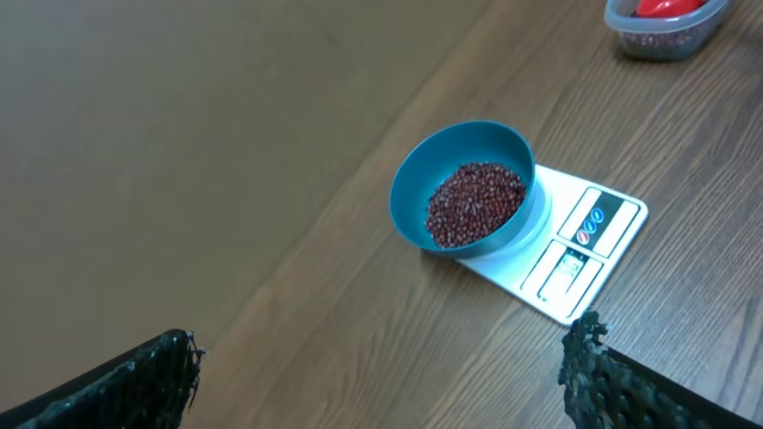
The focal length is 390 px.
[INFO] required lateral move for the white scale near 552,267: right
[INFO] the bowl near 478,141 side-to-side offset from the fingertips (mm): right 116
[INFO] remaining TCP advance to the white scale near 552,267 (mm): 271
